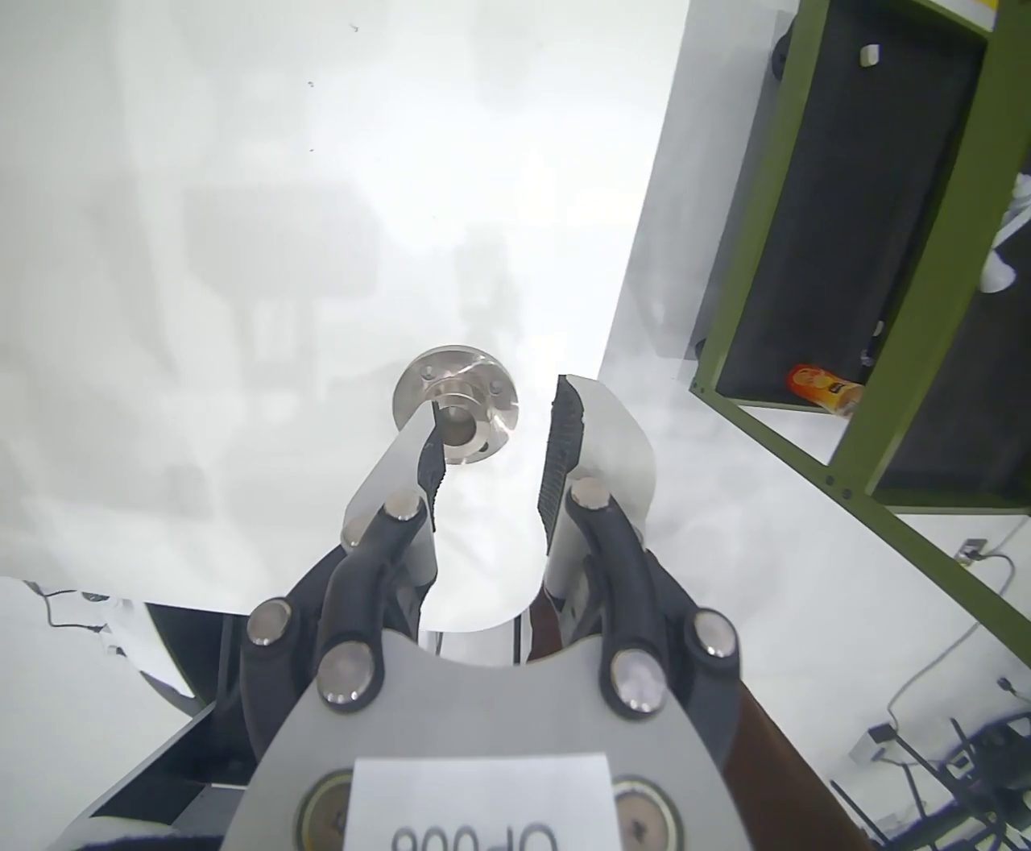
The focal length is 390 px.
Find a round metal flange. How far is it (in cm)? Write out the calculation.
Position in the image: (472, 379)
Endpoints: (408, 366), (509, 436)
Span in pixels = √((509 − 408)² + (436 − 366)²) = 123 px
Physical span ≈ 5.3 cm
Distance = focal length × physical span ÷ span in pixels = 390 × 5.3 ÷ 123 = 16.8 cm
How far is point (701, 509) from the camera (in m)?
0.99
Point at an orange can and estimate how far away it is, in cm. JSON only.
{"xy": [825, 386], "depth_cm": 63.8}
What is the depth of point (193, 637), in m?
0.64
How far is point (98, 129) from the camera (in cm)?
12.8
